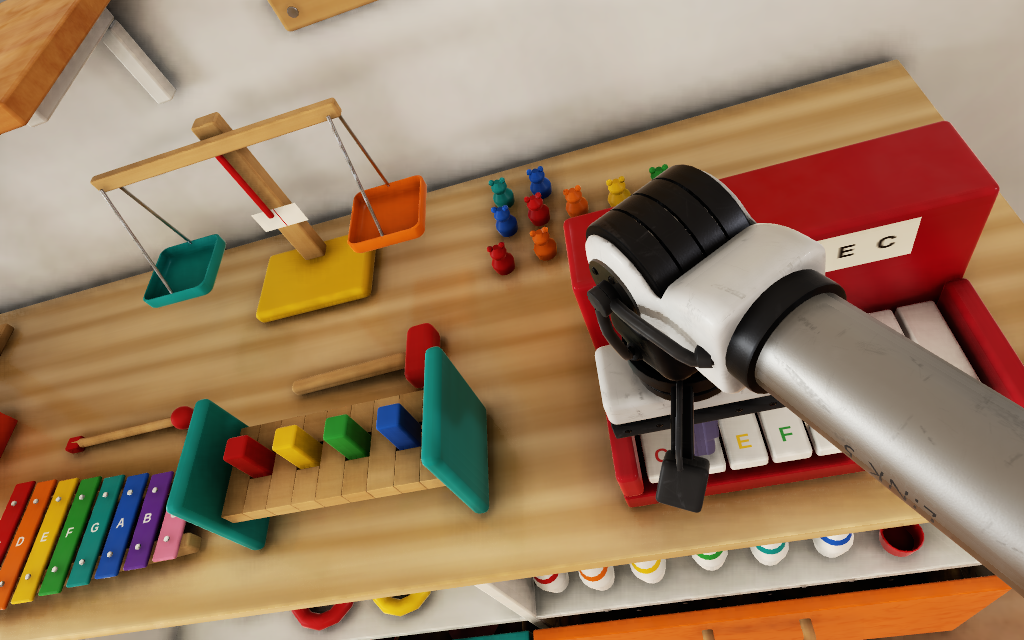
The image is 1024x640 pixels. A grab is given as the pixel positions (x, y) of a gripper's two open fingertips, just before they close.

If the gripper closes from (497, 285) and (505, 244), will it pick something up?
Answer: Yes

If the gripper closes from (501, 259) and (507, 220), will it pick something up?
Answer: No

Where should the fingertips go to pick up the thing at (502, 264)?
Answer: [[482, 279], [526, 251]]

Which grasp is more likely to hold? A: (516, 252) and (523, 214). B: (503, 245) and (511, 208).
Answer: B

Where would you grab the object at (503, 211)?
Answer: [[488, 229], [526, 224]]

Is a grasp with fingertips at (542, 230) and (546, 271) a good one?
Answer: Yes

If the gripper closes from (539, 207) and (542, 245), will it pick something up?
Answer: No

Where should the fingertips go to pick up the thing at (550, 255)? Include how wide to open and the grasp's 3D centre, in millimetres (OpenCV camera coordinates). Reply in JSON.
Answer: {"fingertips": [[534, 264], [558, 234]], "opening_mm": 49, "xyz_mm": [40, -81, 719]}

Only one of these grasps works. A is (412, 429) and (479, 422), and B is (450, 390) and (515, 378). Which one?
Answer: A

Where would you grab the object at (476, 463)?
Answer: [[414, 410], [477, 393]]

